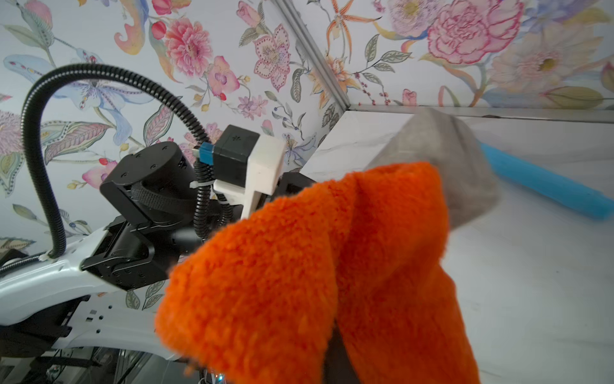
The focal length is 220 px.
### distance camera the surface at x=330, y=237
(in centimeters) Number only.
7.5

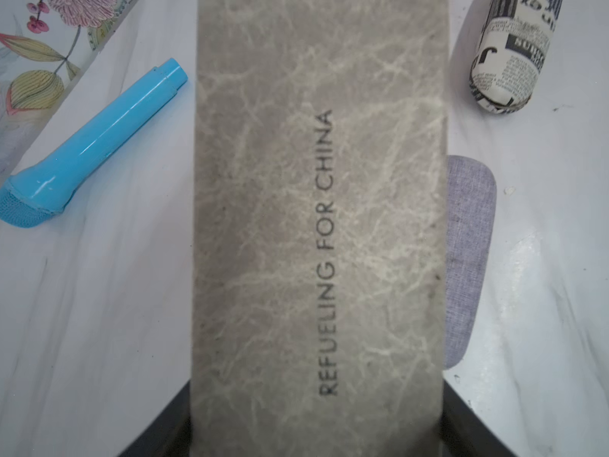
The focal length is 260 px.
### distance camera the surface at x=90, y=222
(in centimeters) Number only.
29.5

